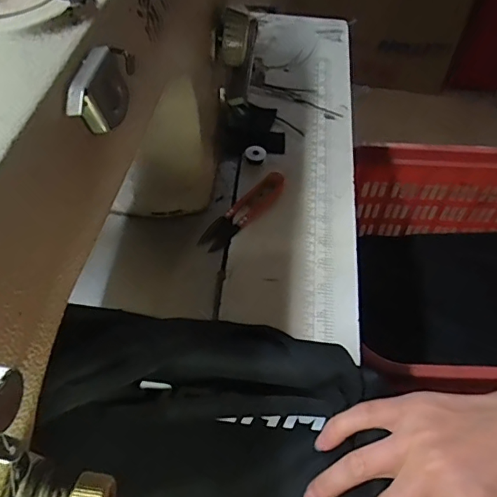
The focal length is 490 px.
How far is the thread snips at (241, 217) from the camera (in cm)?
43.5
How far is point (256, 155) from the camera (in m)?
0.47
